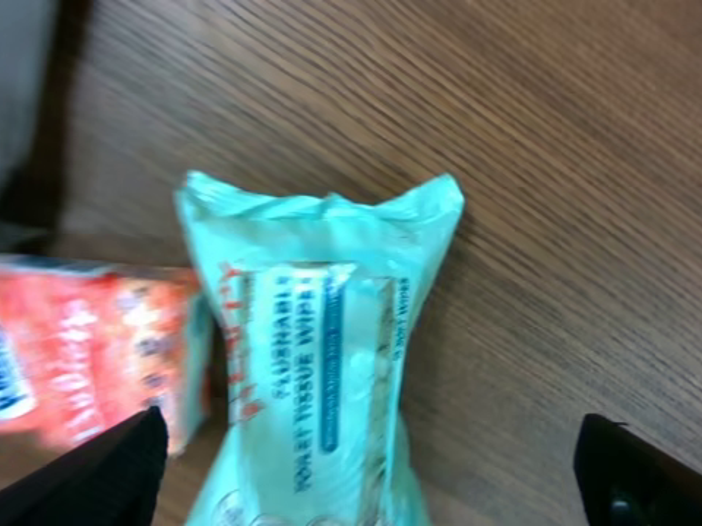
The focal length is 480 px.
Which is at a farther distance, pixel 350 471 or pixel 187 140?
pixel 187 140

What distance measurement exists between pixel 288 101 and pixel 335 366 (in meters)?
0.083

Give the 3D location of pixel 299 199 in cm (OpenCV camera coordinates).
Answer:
(-1.5, -1.9, 13.9)

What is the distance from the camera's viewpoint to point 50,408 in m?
0.142

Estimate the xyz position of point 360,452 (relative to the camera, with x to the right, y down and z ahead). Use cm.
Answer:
(0.3, 5.2, 13.1)

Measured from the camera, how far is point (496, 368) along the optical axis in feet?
0.550

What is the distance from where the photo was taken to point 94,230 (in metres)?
0.159

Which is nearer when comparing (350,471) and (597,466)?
(597,466)

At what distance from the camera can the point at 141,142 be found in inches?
6.01

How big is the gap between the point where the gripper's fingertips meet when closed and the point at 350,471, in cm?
4.4

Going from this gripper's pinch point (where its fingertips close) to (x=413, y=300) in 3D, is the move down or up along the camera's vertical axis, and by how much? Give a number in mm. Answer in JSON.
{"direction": "up", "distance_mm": 24}

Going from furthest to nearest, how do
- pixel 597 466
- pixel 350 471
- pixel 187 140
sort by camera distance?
pixel 187 140, pixel 350 471, pixel 597 466

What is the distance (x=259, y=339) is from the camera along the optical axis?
126mm

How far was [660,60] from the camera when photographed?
0.145 m

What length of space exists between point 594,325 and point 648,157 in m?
0.060

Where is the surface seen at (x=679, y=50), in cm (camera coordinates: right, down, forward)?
(10.4, -6.7, 14.4)

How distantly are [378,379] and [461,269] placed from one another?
53 millimetres

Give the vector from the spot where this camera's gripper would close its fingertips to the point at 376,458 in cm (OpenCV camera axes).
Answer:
(0.4, 2.0, 3.8)

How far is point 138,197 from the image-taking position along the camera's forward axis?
157 mm

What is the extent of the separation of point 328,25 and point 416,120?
0.039 metres

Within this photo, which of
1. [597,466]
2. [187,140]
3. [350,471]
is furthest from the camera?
[187,140]

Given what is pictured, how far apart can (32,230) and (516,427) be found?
7.12 inches

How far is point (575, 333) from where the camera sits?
165mm

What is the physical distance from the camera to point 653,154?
15.1 centimetres

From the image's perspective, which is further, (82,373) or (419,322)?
(419,322)

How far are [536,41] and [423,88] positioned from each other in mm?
38

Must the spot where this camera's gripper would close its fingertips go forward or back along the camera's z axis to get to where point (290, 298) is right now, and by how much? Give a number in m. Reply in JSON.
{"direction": "forward", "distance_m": 0.029}
